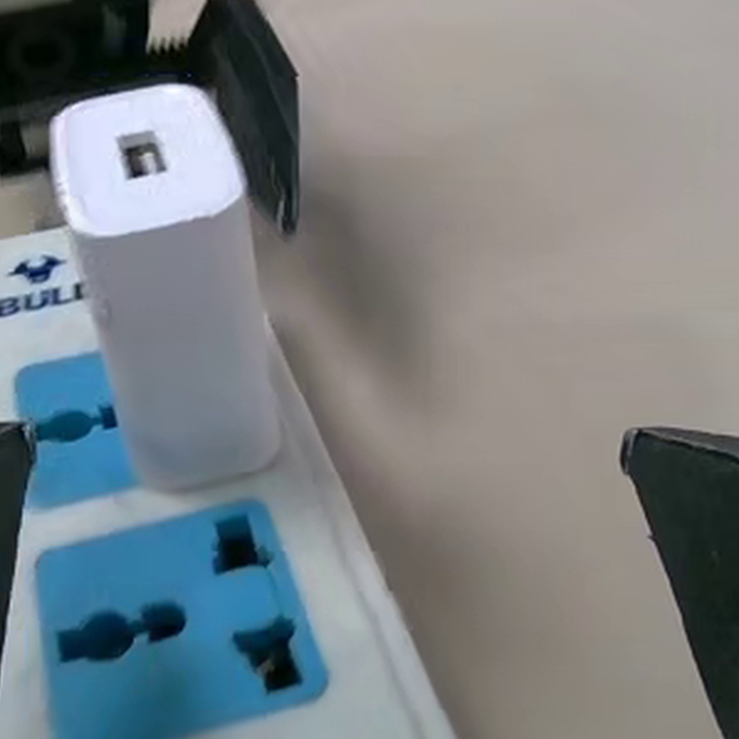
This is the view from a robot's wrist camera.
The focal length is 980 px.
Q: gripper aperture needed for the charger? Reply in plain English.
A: From the image, the width of the charger is estimated at 2.3 cm.
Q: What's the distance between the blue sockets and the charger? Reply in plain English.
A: Measured point to point, the blue sockets and the charger are 4.4 cm apart.
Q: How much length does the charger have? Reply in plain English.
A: The overall length of the charger works out to 6.1 cm.
